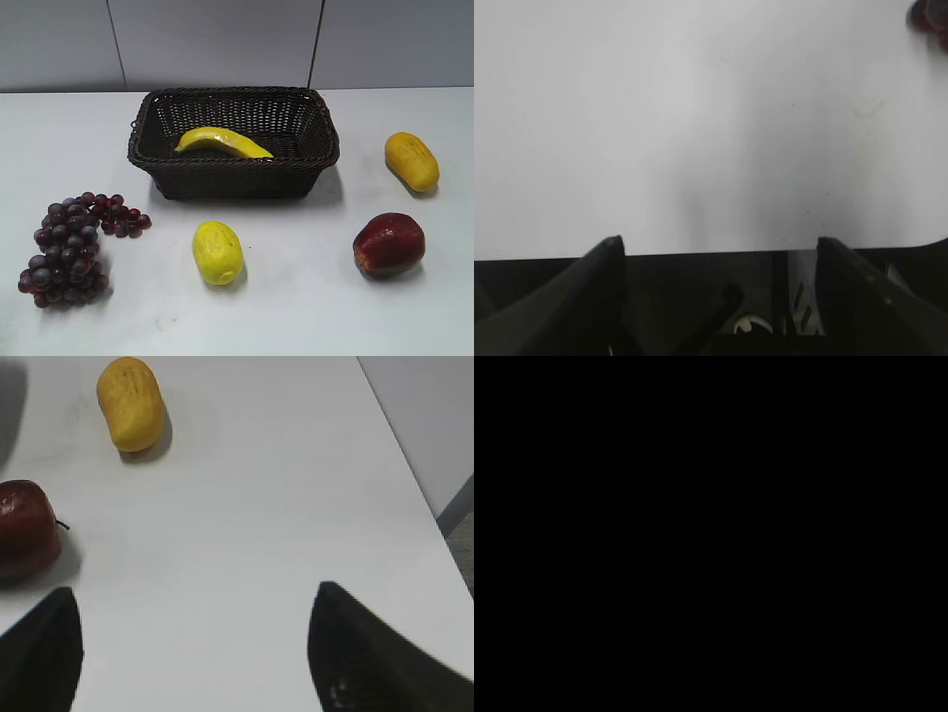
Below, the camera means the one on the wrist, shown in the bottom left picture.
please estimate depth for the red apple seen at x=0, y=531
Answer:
Somewhere near 0.336 m.
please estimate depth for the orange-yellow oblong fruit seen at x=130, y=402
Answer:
Somewhere near 0.443 m.
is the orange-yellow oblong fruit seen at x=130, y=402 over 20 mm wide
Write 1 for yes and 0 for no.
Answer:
1
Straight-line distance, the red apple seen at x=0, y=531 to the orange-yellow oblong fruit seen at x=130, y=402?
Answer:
0.175 m or so.
